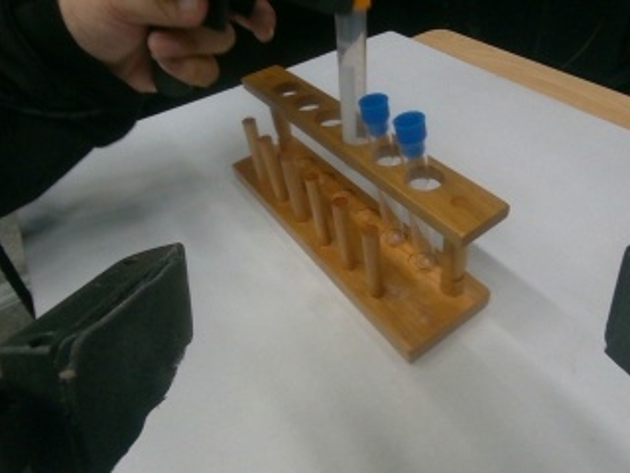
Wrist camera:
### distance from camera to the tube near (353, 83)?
24.3 centimetres

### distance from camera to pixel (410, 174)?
23.0 centimetres

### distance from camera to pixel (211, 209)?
37.7 centimetres

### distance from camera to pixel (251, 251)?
33.4 centimetres

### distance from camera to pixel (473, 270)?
28.9 centimetres

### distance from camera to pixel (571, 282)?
27.0 centimetres

